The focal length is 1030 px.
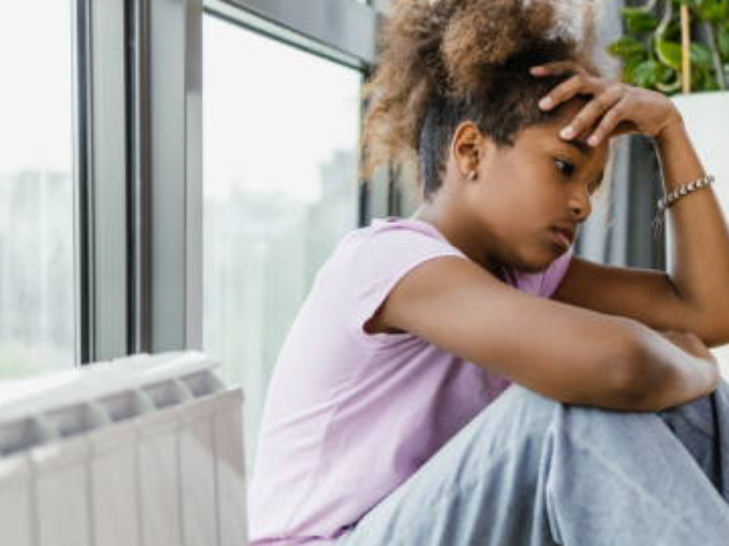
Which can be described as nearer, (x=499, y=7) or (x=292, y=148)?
(x=499, y=7)

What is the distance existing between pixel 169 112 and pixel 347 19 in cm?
56

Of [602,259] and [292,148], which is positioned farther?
[602,259]

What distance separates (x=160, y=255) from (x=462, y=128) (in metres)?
0.31

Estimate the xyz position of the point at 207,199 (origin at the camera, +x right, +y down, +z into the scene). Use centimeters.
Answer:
(-19, -9, 124)

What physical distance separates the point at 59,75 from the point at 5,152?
110 mm

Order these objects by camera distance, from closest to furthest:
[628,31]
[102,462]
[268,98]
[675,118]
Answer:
[102,462]
[675,118]
[268,98]
[628,31]

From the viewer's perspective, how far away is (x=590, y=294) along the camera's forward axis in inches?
43.2

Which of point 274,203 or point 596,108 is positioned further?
point 274,203

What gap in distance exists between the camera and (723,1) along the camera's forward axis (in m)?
1.66

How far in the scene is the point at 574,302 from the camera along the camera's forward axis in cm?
111

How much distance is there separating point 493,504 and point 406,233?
221mm

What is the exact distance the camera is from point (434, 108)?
0.97 metres

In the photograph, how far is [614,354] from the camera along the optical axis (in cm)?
68

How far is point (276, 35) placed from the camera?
1372mm

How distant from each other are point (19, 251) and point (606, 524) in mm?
584

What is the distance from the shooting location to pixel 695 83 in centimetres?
178

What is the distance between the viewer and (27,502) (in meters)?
0.43

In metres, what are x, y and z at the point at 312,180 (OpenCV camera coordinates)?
(-0.08, -0.14, 1.58)

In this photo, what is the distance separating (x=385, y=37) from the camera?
3.38 feet

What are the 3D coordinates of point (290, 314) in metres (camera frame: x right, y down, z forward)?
(-0.11, 0.06, 1.57)

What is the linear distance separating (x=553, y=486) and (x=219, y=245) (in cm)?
73

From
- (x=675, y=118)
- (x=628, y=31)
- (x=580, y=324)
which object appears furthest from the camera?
(x=628, y=31)
